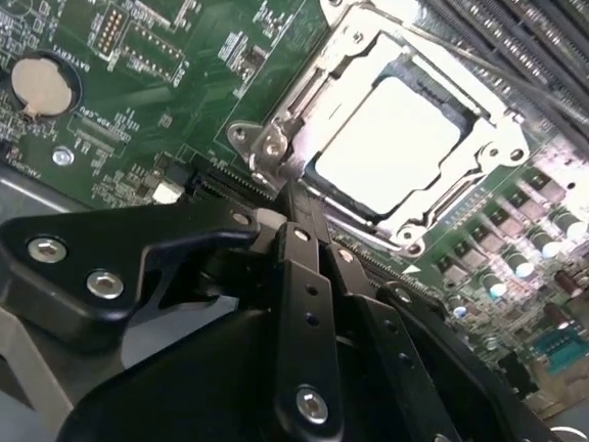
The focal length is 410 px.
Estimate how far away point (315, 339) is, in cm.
7.8
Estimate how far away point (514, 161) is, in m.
0.16
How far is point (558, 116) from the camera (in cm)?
15.1
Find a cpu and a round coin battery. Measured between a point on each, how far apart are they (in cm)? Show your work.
Cpu: at (389, 142), depth ~ 14.8 cm
Round coin battery: at (44, 85), depth ~ 13.7 cm
Offset in the image plane ~ 12.2 cm
Depth offset = 14.8 - 13.7 = 1.1 cm
Straight-line distance = sqrt(offset in the image plane**2 + depth offset**2) = sqrt(12.2**2 + 1.1**2) = 12.2 cm
